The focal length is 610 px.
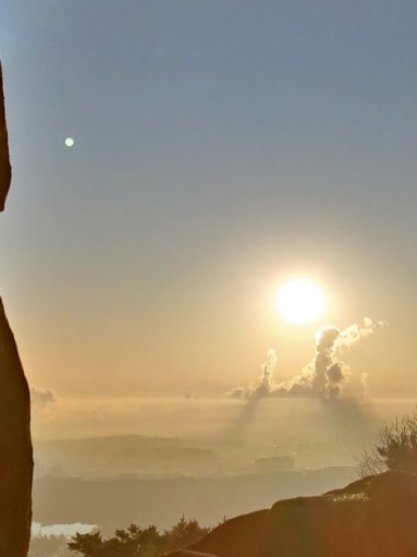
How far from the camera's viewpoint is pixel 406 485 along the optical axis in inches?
519

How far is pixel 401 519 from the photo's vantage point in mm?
12460

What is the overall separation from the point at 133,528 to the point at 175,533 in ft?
8.95

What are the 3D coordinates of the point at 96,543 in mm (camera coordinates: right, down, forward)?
(-6471, 14934, 36358)

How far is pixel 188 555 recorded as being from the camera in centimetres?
1183

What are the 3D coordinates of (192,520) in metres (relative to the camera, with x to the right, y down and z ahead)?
(-1.17, 15.85, 42.44)

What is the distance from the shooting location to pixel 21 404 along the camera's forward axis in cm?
1072

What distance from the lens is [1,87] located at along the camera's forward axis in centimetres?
1059

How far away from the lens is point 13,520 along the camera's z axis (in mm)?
10347

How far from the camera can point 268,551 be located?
12370mm

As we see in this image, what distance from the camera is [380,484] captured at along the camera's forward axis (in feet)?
44.1

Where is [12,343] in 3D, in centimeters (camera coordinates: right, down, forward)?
(-349, 113, 1090)

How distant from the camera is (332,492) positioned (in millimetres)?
13832
